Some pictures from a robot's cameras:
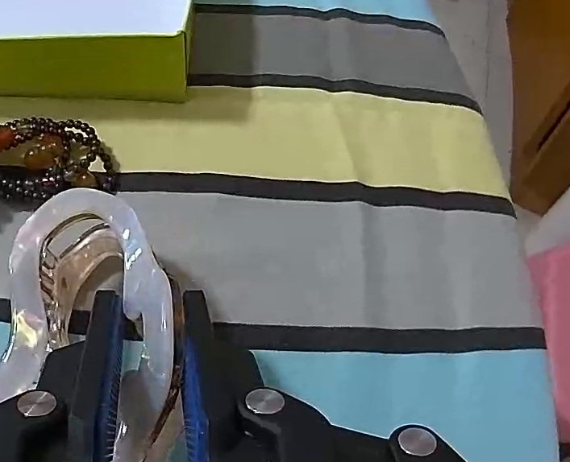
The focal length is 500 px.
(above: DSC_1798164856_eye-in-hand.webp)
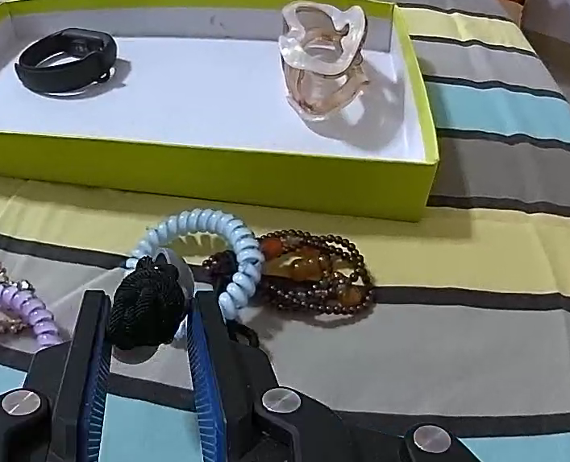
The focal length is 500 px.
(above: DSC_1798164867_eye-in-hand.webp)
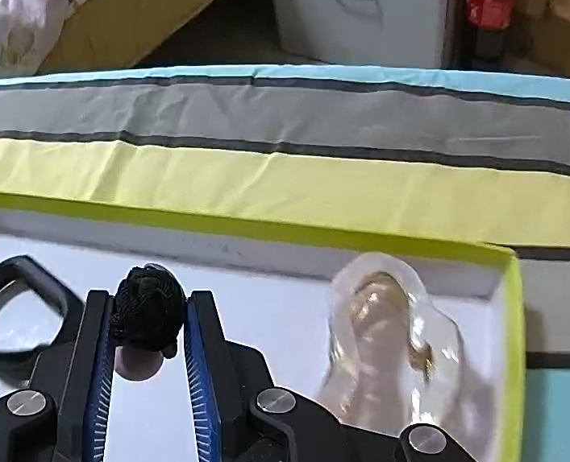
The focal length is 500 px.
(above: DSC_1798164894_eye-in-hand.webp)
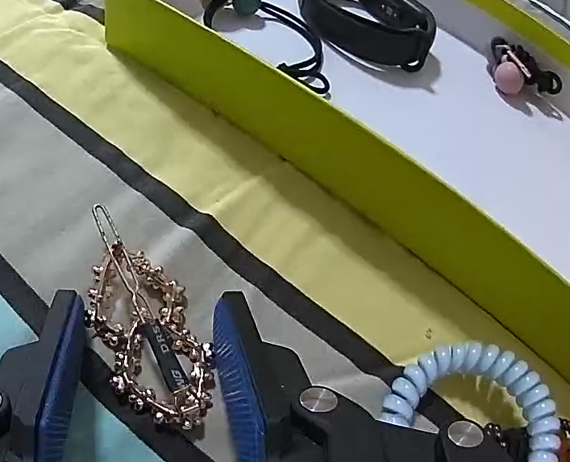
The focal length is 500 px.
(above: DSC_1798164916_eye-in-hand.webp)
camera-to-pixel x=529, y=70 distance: 21.6 cm
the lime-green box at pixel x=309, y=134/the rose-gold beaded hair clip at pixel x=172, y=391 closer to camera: the rose-gold beaded hair clip
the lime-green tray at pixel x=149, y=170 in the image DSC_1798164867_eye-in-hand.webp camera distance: 20.0 cm
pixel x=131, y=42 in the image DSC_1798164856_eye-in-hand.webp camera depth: 15.3 cm
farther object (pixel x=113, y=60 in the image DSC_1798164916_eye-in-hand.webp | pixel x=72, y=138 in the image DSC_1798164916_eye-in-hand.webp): pixel x=113, y=60 in the image DSC_1798164916_eye-in-hand.webp
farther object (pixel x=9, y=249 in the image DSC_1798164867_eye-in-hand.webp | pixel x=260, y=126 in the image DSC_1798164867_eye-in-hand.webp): pixel x=260, y=126 in the image DSC_1798164867_eye-in-hand.webp
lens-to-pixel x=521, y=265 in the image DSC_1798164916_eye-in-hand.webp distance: 12.8 cm
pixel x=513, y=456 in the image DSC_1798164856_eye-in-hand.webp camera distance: 13.7 cm
